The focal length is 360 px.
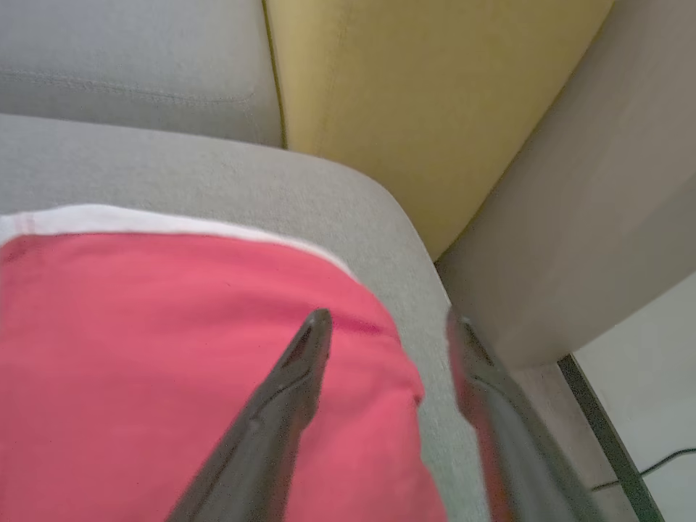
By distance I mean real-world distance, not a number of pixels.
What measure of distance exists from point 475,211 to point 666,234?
243mm

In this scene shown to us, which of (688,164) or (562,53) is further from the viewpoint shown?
(562,53)

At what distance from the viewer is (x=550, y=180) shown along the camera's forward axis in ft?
1.491

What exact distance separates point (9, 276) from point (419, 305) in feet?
0.793

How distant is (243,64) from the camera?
0.510 meters

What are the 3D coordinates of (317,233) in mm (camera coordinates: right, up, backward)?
(-24, 22, -287)

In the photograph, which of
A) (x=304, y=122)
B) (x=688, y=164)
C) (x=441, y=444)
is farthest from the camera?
(x=304, y=122)

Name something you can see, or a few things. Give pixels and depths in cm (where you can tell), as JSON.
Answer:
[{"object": "garment", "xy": [135, 349]}, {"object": "wall", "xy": [644, 182], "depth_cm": 34.4}]

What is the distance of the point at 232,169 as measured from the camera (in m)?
0.311

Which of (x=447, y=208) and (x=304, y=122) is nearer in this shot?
(x=304, y=122)

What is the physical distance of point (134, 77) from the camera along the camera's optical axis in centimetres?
41.1

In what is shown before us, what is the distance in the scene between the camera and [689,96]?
12.12 inches

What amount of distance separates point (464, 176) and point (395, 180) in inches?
3.78

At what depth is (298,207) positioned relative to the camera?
0.300 m

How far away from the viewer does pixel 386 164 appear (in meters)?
0.442

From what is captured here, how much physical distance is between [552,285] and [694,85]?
24.9cm

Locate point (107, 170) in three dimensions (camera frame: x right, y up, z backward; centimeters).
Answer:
(-16.8, 6.3, -26.9)

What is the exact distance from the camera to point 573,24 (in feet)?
1.155
